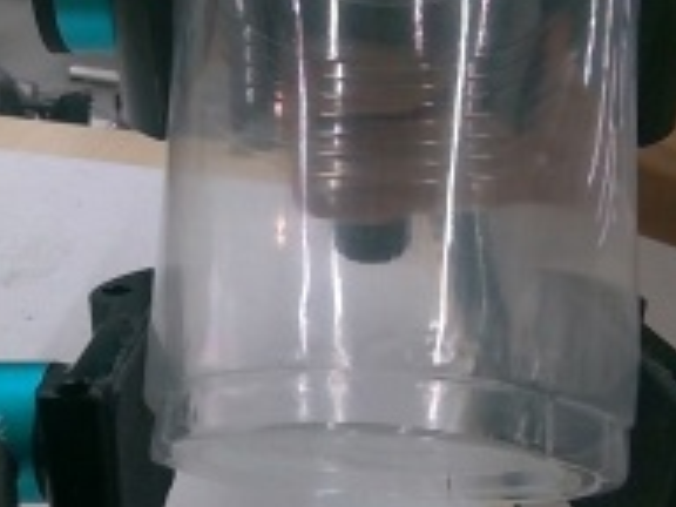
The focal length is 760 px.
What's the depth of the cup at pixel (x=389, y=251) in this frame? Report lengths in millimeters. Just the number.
75

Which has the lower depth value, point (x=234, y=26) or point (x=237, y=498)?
point (x=234, y=26)

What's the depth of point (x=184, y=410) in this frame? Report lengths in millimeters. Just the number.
78

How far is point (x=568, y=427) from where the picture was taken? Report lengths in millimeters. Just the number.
76

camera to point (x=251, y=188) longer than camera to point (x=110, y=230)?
No

